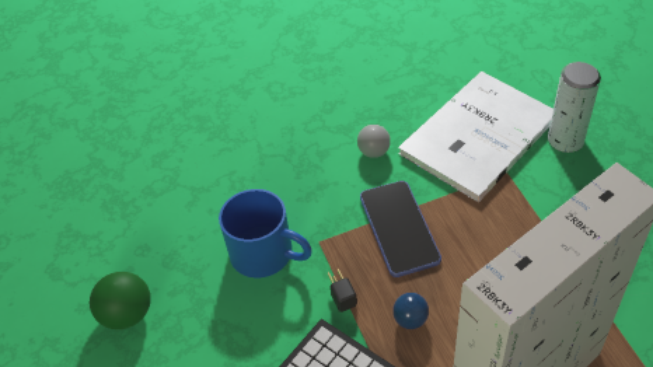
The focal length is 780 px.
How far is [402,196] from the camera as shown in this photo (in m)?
1.05

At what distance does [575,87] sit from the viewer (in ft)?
3.25

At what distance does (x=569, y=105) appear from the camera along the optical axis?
3.338 feet

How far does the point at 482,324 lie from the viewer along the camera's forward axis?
630mm

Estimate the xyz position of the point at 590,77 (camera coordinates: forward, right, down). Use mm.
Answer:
(995, 348, -139)

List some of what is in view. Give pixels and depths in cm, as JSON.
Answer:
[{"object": "ball", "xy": [411, 311], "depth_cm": 90.3}, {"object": "mug", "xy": [257, 222], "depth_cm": 103.5}, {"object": "book", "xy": [478, 135], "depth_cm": 110.3}]

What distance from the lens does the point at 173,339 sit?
0.95 m

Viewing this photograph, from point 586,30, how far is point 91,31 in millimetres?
816

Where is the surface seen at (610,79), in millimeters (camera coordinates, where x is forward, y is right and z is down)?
(1179, 445, -164)

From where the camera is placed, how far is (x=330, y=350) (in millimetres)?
906

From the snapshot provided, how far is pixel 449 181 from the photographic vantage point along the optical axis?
1.07 m

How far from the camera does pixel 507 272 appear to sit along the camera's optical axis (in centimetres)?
62.4
